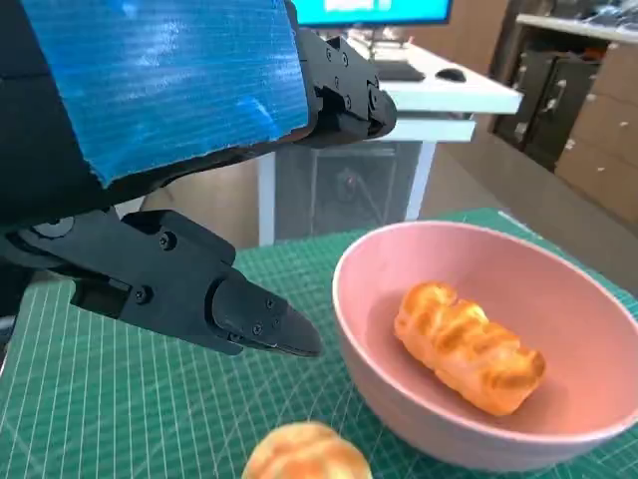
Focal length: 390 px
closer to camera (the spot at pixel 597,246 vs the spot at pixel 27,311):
spot at pixel 27,311
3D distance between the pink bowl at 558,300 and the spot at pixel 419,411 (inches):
6.9
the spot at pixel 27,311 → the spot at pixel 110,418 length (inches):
5.8
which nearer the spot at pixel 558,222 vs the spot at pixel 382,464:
spot at pixel 382,464
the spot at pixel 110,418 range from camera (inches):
10.4
